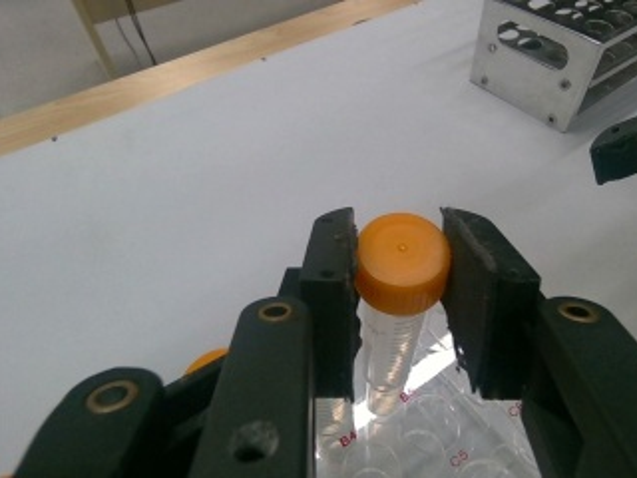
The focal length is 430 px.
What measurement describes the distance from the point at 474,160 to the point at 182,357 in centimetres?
23.4

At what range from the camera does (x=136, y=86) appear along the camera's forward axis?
450mm

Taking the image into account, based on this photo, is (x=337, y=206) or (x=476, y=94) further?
(x=476, y=94)

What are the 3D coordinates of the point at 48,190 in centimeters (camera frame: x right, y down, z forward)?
(-19.6, -3.6, 33.0)

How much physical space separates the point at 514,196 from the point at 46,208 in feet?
1.068

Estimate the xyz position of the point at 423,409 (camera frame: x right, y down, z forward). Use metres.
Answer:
(0.049, 0.080, 0.200)

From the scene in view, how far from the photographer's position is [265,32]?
508 millimetres

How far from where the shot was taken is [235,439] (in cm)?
5.0

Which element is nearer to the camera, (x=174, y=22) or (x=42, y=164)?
(x=42, y=164)

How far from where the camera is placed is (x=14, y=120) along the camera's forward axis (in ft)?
1.414

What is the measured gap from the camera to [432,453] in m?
0.187

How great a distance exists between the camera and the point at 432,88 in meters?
0.373

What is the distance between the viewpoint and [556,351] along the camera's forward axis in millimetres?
63

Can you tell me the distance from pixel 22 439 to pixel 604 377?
25.1cm

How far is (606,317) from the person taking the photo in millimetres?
67

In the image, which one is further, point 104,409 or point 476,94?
point 476,94

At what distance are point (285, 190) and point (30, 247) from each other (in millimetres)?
169

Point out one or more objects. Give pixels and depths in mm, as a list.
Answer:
- orange-capped tube (397, 299): 93 mm
